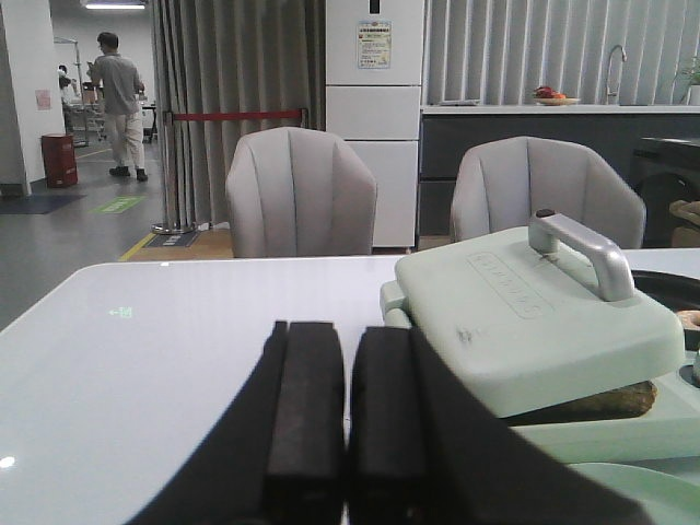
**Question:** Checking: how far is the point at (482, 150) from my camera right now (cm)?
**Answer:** 144 cm.

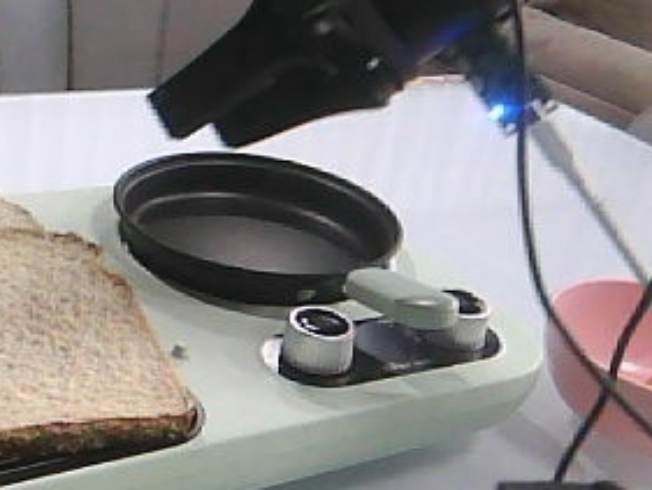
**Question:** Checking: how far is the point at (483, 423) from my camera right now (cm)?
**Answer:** 57 cm.

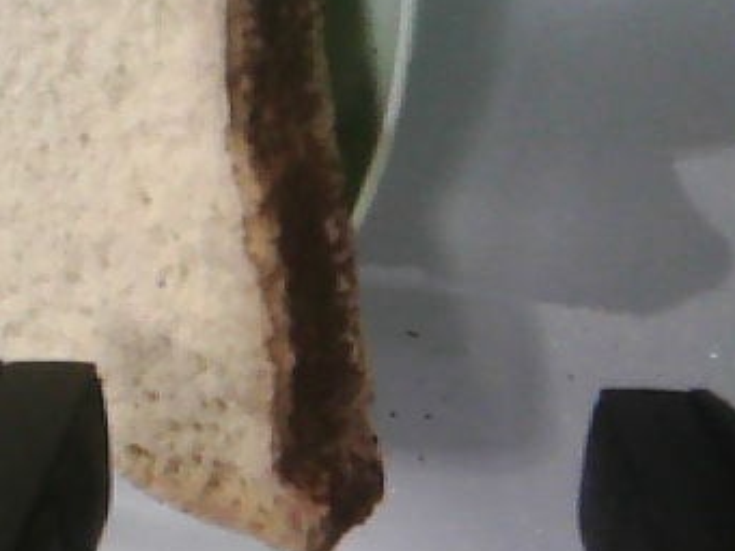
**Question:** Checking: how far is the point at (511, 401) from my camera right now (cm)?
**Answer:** 17 cm.

